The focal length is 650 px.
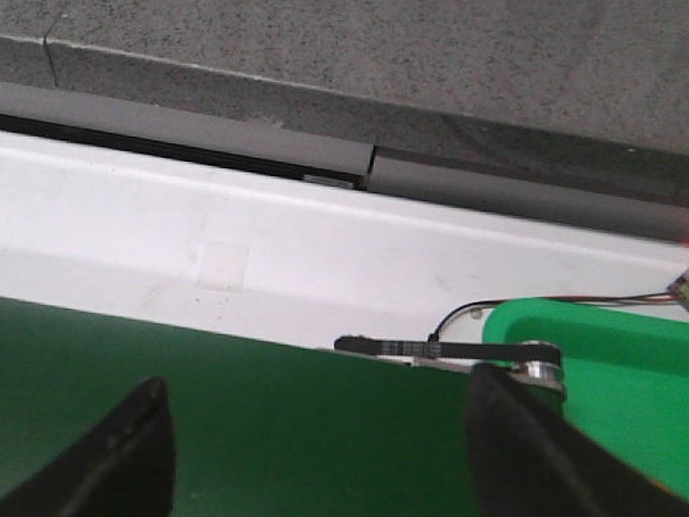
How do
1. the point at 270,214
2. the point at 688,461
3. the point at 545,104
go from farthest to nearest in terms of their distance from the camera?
the point at 270,214
the point at 545,104
the point at 688,461

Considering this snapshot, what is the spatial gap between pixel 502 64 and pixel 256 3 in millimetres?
178

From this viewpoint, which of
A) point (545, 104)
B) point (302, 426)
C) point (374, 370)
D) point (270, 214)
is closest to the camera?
point (302, 426)

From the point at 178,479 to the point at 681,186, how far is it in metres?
0.362

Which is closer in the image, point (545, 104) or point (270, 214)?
point (545, 104)

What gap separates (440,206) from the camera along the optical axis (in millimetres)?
497

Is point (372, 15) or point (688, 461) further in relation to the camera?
point (372, 15)

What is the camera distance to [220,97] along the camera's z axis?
42.3 centimetres

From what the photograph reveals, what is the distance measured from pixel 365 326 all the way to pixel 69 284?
0.188 metres

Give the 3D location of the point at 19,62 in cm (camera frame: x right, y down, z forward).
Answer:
(-21.1, -12.7, 41.5)

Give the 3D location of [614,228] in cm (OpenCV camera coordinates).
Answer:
(20.3, -2.3, 50.6)

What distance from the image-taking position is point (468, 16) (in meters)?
0.483

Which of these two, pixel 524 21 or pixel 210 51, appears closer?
pixel 210 51

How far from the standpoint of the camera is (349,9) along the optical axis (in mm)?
469

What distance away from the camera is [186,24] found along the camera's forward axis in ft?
1.418

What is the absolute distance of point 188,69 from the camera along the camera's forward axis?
40.9 centimetres

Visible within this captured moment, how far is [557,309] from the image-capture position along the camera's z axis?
0.411 meters

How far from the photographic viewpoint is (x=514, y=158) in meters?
0.440

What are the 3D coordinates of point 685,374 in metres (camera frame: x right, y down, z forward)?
(0.215, 0.073, 0.429)

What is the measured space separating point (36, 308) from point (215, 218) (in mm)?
158

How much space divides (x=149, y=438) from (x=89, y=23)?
397mm

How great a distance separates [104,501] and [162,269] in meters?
0.356

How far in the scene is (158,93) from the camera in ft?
1.396
